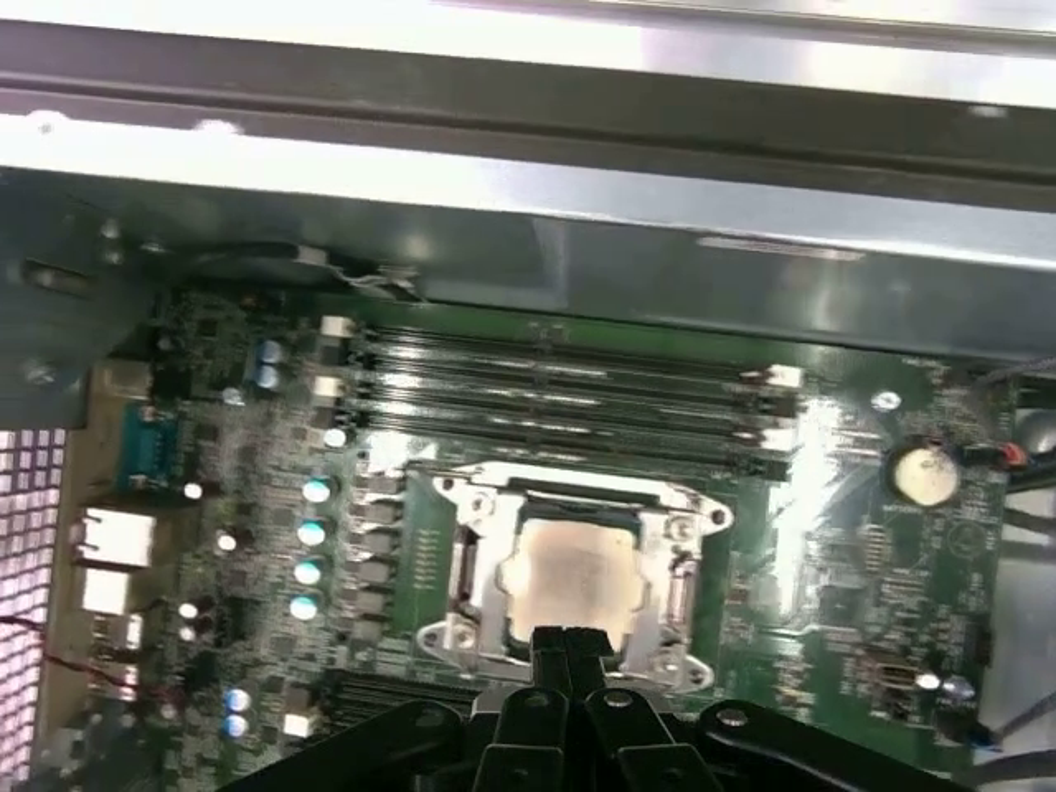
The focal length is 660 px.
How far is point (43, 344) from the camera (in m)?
0.166
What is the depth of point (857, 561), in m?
0.226
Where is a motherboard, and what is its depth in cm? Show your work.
Location: (419, 485)
Endpoints: (180, 540), (1000, 520)
Span in the image = √((1000 − 180)² + (540 − 520)²) = 820 px
Actual span ≈ 29.1 cm
Depth = focal length × actual span ÷ span in the image = 660 × 29.1 ÷ 820 = 23.4 cm
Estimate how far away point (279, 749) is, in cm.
23.9
